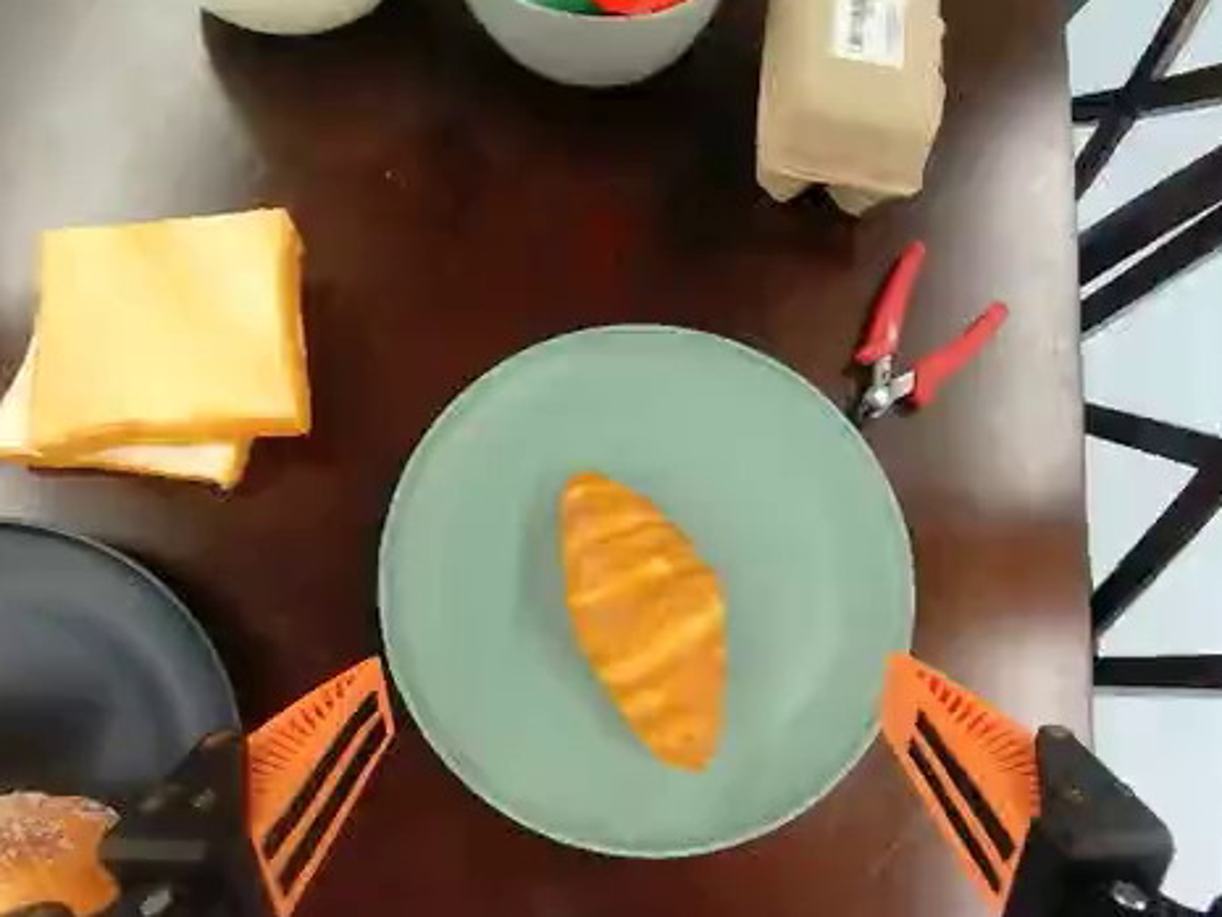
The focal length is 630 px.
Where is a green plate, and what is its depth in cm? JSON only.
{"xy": [476, 526], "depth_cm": 30.9}
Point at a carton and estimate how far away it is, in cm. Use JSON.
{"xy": [850, 69], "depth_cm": 32.1}
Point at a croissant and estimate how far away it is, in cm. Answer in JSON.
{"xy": [642, 618], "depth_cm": 26.8}
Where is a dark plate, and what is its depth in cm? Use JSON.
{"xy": [17, 592], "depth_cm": 28.3}
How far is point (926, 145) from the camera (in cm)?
33.1
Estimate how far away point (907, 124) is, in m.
0.324
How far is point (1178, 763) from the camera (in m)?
1.093
